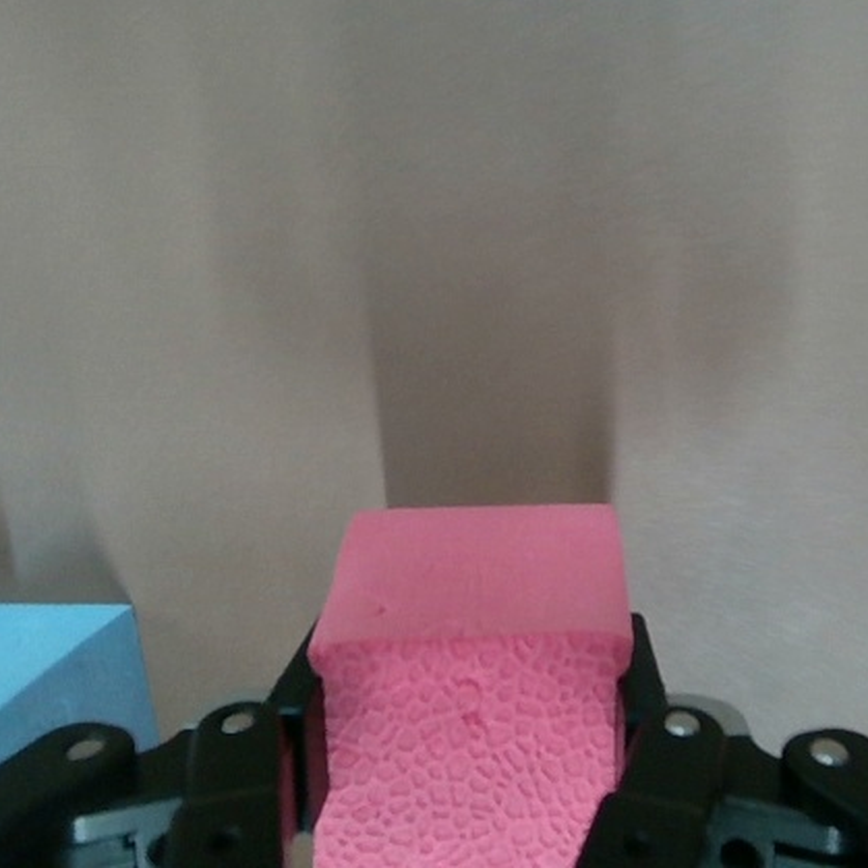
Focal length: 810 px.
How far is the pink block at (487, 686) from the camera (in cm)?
13.4
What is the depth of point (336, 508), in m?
0.232
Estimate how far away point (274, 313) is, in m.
0.221
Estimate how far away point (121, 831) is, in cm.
10.3
